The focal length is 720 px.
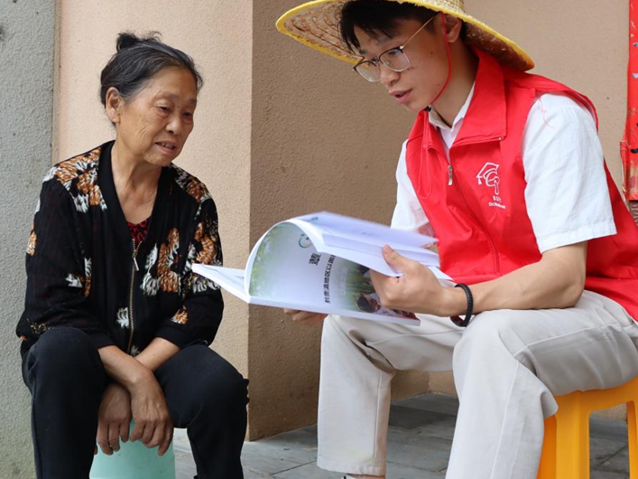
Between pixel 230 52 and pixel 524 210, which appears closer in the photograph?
pixel 524 210

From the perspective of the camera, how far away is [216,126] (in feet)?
9.11

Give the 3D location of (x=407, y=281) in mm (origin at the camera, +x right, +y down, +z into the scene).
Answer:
(162, 77, 1319)

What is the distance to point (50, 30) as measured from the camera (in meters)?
2.08

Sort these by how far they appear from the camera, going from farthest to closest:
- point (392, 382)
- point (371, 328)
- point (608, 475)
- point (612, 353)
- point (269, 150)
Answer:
point (392, 382), point (269, 150), point (608, 475), point (371, 328), point (612, 353)

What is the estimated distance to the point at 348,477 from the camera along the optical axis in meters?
1.77

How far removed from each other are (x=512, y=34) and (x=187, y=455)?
221 centimetres

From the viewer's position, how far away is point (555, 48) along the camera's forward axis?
3.08 metres

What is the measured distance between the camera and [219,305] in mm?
1849

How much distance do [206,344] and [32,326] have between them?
408 millimetres

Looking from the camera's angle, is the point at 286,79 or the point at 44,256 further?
the point at 286,79

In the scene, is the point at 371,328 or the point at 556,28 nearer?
the point at 371,328

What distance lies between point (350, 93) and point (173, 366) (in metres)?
1.71

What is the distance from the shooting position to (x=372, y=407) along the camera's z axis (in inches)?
68.1

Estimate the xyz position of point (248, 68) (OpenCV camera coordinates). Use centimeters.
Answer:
(-26, -62, 264)

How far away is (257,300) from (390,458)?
4.49 ft

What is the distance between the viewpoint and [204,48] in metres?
2.80

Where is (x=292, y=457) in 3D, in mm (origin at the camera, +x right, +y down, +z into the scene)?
(-89, 744, 2471)

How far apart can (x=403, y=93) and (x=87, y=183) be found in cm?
78

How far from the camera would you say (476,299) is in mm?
1362

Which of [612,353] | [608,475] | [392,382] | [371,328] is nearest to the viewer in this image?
[612,353]

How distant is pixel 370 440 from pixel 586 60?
2.04 metres

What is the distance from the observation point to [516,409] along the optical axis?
122cm
